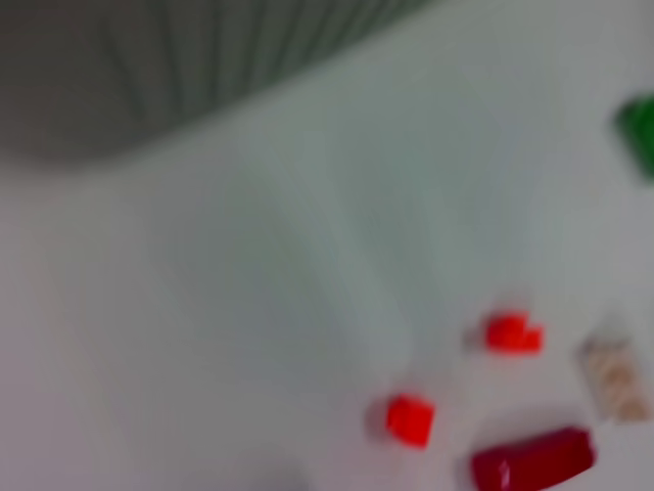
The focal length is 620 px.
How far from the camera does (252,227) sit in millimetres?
222

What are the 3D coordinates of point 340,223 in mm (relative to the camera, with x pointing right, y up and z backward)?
(7, 10, -228)

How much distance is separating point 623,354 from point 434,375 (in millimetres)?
79

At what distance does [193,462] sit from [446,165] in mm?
142

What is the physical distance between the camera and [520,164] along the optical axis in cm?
24.0

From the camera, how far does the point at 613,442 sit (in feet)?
0.831

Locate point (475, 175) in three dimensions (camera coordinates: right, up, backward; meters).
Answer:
(0.059, 0.028, -0.237)

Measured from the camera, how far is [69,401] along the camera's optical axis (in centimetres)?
21.3

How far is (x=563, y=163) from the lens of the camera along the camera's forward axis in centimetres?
24.4

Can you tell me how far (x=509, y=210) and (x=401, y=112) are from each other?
0.057 metres

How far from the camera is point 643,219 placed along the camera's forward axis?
0.252 metres

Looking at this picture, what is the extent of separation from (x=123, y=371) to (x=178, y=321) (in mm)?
25

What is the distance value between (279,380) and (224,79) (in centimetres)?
10.8

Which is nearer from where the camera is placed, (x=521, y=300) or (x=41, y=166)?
(x=41, y=166)

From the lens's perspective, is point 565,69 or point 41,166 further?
point 565,69

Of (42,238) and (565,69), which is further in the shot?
(565,69)

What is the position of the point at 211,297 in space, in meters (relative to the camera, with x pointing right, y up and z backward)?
(-0.039, -0.017, -0.220)

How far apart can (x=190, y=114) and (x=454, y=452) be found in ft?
0.518

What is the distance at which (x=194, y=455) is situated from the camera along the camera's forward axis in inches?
8.72

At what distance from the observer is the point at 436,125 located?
0.764ft

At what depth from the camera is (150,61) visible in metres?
0.135
